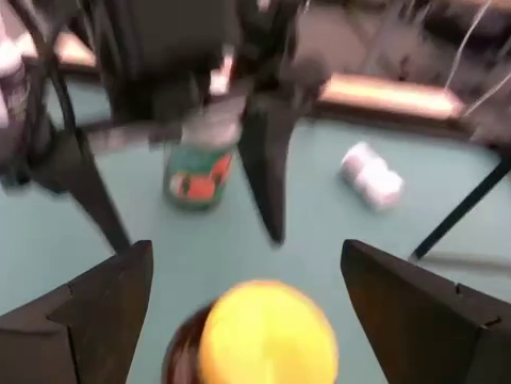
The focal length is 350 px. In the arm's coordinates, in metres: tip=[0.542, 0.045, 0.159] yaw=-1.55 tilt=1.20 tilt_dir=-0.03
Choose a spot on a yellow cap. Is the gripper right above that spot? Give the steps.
Yellow cap: at (267, 341)
Spot straight below the gripper: (234, 290)
Offset right in the picture: about 0.010 m
Offset up in the picture: about -0.019 m
Picture right, in the arm's axes = (cos(yaw), sin(yaw)) = (cos(-1.55), sin(-1.55)) = (0.021, -1.000)
Picture up, in the arm's axes = (-sin(yaw), cos(yaw)) = (1.000, 0.021)
Move = offset right * picture right + offset up * picture up = 0.010 * (0.021, -1.000) + (-0.019) * (1.000, 0.021) = (-0.019, -0.010) m
Goal = tip + move = (0.542, 0.045) + (-0.019, -0.010) = (0.523, 0.035) m
Length of the move = sqrt((-0.019)^2 + (-0.010)^2) = 0.021 m
Lined up (within 0.02 m)? 0.021 >= 0.02, so no
